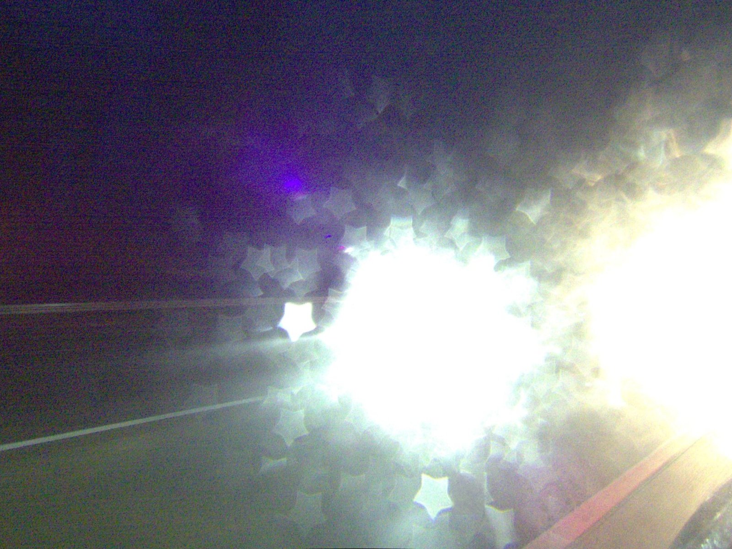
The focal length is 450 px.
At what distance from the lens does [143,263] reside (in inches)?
1054

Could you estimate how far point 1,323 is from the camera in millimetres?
14829

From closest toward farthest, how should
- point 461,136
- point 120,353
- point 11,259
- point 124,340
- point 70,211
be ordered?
1. point 461,136
2. point 120,353
3. point 124,340
4. point 11,259
5. point 70,211

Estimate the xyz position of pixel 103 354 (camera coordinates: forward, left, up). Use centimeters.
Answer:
(836, 486, -143)

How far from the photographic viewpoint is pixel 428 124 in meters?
1.42

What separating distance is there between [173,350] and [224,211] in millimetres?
22734

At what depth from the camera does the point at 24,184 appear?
76.8 ft

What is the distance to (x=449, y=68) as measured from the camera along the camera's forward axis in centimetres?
111

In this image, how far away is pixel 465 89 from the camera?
1.24 meters

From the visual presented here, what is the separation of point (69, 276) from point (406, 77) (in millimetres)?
41919

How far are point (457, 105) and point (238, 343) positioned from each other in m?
9.29

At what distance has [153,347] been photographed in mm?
9506

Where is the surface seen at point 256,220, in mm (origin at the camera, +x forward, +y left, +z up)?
(30412, 7380, 3518)

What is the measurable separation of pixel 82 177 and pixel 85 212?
8.49 feet

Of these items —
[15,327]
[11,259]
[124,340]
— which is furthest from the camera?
[11,259]

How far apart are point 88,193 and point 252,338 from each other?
33.4m

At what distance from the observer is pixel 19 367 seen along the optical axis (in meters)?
7.10

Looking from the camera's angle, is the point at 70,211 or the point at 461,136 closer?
the point at 461,136

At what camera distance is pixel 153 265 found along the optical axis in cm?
2687

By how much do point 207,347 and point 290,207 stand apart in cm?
2169

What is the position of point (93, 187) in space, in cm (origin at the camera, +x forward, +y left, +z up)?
(3644, 2211, 680)

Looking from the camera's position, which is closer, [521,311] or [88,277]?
[521,311]

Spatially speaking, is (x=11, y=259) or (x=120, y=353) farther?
(x=11, y=259)
